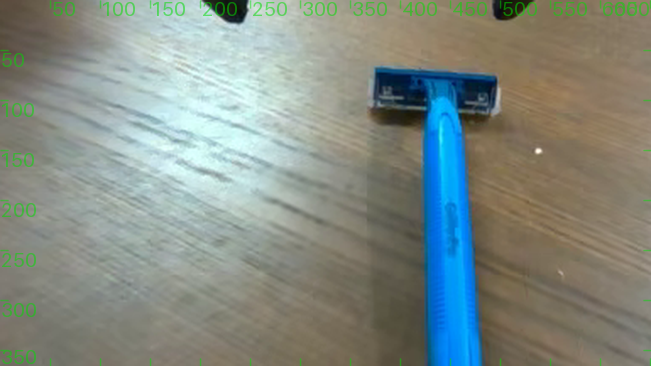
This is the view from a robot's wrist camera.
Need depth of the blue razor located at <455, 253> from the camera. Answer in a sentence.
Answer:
The depth of the blue razor located at <455, 253> is 13.0 cm.
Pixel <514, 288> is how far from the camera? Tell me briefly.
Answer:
The scene depth at pixel <514, 288> is 13.4 cm.
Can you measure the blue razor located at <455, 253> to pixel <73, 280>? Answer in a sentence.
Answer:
From the blue razor located at <455, 253> to pixel <73, 280> it is 9.2 cm.
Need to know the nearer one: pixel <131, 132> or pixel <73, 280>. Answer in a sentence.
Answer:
In this photo, of pixel <131, 132> and pixel <73, 280>, the one closer to the camera is pixel <73, 280>.
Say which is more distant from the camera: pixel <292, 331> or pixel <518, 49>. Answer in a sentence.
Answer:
Comparing pixel <518, 49> and pixel <292, 331>, the more distant object is pixel <518, 49>.
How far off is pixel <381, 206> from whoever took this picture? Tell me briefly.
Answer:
Along the camera's viewing axis, pixel <381, 206> is 15.3 cm out.
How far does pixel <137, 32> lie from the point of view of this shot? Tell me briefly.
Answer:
The depth of pixel <137, 32> is 20.8 cm.
